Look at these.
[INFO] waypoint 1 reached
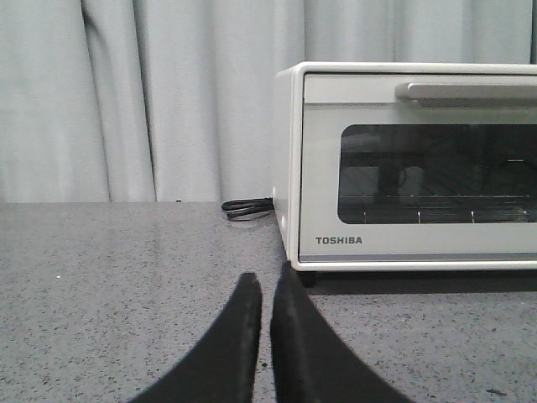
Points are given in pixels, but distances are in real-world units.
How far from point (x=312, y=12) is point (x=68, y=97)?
They're about 0.40 meters apart.
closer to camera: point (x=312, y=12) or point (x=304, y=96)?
The nearer one is point (x=304, y=96).
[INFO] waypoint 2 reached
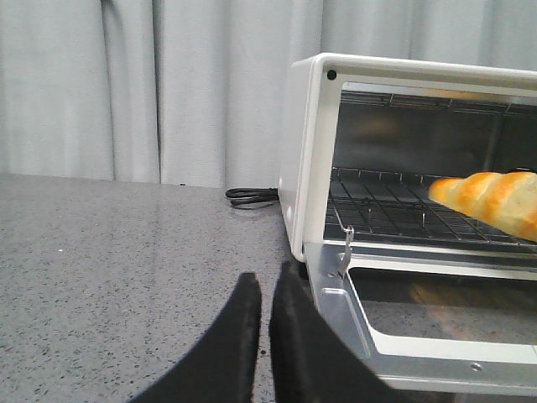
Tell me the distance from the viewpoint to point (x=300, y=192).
It's 0.35 meters away.
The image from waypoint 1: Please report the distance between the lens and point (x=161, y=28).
I'd estimate 0.62 meters.
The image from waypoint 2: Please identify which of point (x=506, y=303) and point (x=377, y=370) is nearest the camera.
That's point (x=377, y=370).
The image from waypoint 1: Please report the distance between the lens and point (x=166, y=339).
0.31 meters.
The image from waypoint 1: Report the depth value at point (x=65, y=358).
Its depth is about 0.29 meters.
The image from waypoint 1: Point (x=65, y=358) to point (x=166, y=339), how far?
Best guess: 0.07 meters.
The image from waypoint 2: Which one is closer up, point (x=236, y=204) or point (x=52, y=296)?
The nearer one is point (x=52, y=296).
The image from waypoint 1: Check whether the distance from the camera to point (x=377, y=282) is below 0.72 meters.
Yes.
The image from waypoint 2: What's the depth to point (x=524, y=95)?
The depth is 0.34 meters.
